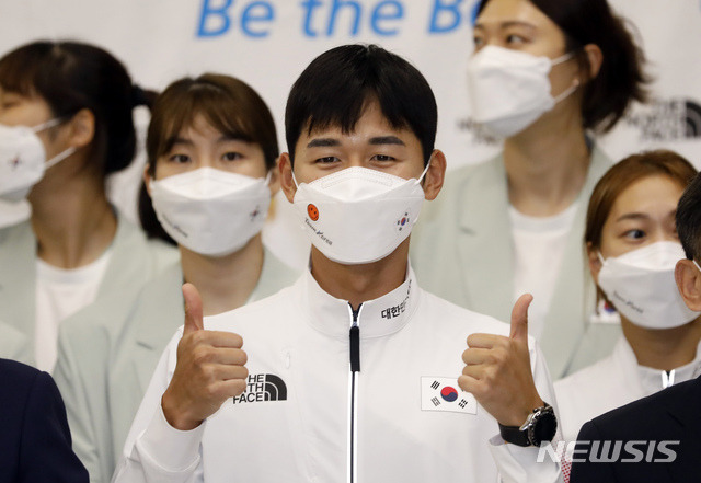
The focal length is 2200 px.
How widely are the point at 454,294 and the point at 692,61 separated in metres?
1.11

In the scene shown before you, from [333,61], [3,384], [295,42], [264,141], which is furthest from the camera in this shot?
[295,42]

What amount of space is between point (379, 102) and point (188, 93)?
1.97 m

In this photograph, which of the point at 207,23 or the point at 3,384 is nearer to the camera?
the point at 3,384

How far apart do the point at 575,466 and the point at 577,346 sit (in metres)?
2.90

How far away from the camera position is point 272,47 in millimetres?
7633

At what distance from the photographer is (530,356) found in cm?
450

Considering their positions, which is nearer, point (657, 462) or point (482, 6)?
point (657, 462)

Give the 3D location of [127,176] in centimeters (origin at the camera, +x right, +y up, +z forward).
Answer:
(-78, 23, 773)

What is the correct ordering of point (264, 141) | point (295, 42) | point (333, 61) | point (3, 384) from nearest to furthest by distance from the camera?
point (3, 384)
point (333, 61)
point (264, 141)
point (295, 42)

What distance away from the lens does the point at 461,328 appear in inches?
183

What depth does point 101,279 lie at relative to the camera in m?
7.36

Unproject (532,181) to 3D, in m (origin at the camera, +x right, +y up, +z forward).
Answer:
(0.61, 0.20, 7.35)

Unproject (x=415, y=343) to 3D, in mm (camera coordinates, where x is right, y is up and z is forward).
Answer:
(136, -213, 4594)

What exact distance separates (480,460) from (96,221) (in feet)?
11.3

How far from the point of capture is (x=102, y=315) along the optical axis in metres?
6.75

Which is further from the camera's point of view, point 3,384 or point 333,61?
point 333,61

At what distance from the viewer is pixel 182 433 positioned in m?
4.18

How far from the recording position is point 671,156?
6301 mm

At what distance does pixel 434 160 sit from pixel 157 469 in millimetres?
1036

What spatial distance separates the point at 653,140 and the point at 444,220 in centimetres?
75

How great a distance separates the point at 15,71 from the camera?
293 inches

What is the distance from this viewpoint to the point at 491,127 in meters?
7.17
